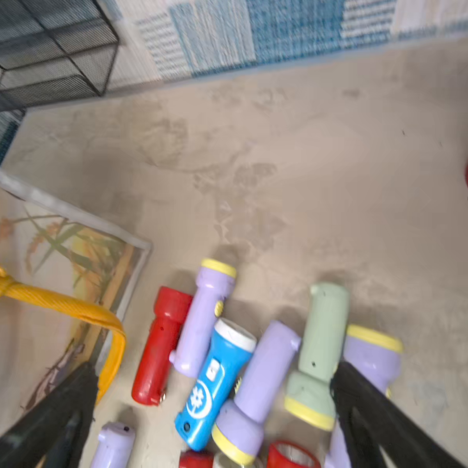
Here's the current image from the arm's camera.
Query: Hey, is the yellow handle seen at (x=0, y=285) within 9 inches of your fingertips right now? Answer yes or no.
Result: yes
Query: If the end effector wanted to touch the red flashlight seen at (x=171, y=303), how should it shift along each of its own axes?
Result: left 2.1 inches, down 4.8 inches, forward 7.1 inches
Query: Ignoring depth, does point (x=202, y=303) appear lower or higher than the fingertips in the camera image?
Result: higher
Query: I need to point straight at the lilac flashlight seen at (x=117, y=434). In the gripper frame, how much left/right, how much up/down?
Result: left 4.3 inches, down 8.8 inches
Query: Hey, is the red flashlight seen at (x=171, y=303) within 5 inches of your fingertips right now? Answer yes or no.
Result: no
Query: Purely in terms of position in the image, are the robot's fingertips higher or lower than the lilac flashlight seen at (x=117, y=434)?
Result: higher
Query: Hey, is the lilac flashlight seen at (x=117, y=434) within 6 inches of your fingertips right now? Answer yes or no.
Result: no
